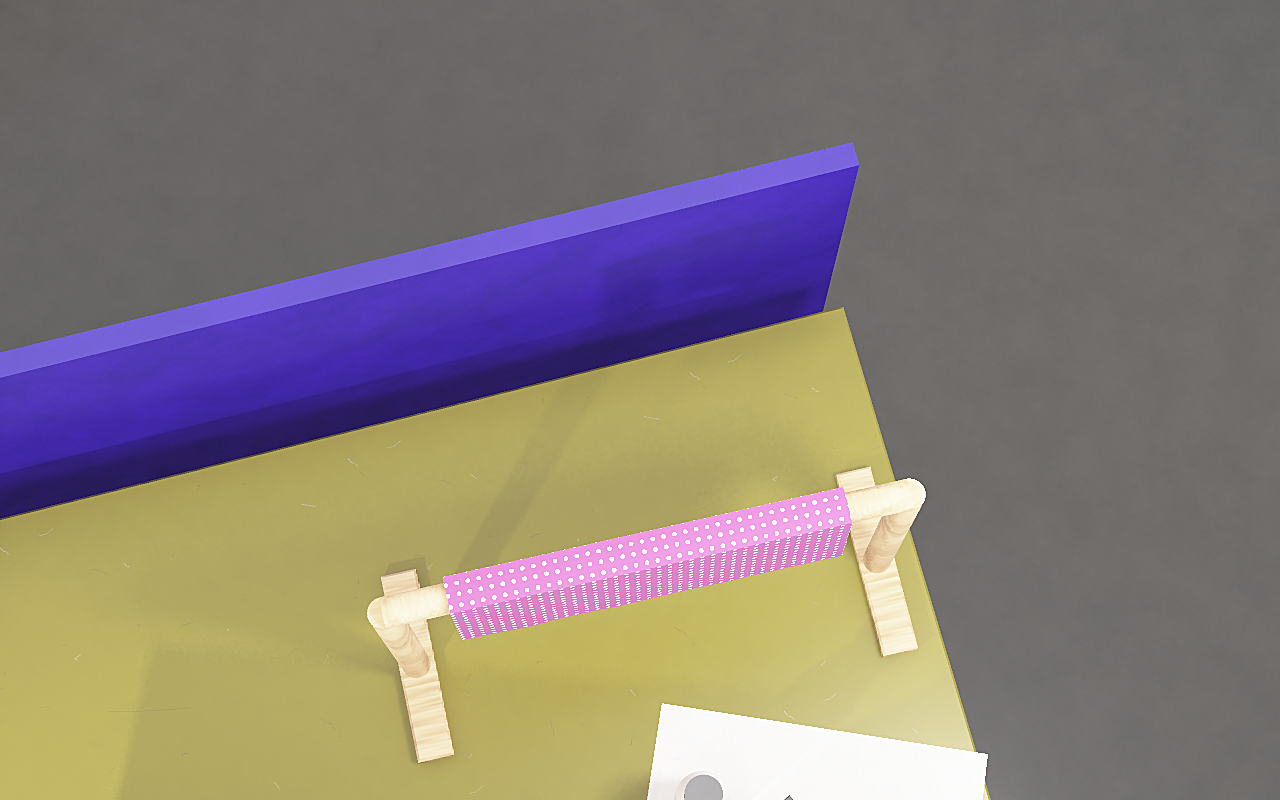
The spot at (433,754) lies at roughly 1.86 m from the camera.
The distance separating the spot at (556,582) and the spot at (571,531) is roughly 0.29 m.
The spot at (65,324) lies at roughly 2.83 m from the camera.
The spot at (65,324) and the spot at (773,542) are 1.45 m apart.
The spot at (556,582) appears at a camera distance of 1.64 m.
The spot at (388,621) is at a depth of 1.63 m.
